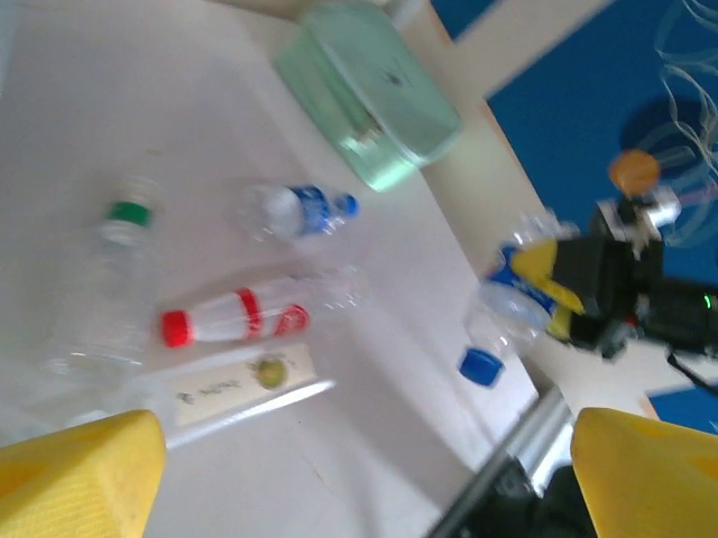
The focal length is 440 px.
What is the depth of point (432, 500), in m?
0.48
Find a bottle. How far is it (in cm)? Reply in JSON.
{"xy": [281, 307], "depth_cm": 39.7}
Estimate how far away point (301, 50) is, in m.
0.58
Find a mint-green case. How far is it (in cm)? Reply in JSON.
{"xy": [348, 66], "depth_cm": 57.1}
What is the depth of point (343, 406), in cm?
45.7
